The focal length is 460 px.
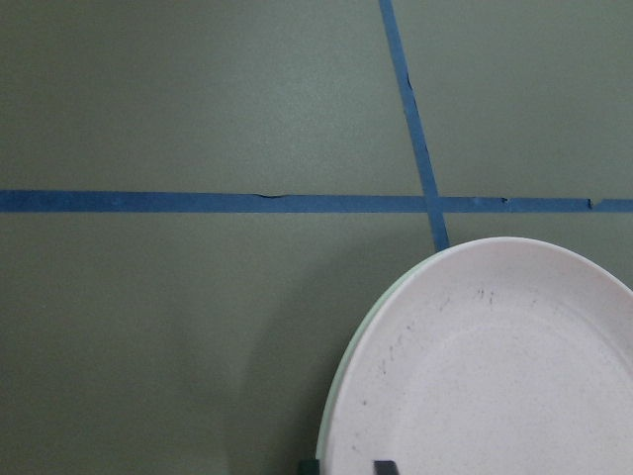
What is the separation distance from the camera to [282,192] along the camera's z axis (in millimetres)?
233

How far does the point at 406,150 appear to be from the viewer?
0.881ft

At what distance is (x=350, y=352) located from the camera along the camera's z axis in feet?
0.610

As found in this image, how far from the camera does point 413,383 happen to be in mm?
208

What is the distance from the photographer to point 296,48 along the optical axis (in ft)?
0.872

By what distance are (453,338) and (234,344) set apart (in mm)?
104

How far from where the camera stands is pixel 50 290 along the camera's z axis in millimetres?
185

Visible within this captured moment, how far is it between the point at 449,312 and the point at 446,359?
2.2cm

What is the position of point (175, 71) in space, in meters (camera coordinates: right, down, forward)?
(-0.072, -0.086, 0.235)

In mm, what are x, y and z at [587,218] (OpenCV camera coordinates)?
(177, -14, 299)

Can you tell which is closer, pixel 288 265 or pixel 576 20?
pixel 288 265

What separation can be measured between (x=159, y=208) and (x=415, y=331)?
13.0 cm

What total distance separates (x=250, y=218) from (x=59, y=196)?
8.3cm

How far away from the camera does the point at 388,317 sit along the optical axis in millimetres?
196

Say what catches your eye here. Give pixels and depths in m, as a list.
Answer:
- cream plate (323, 440): 0.173 m

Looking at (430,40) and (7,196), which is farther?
(430,40)

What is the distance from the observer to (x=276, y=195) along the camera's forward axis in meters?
0.232

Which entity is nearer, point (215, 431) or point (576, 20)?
point (215, 431)
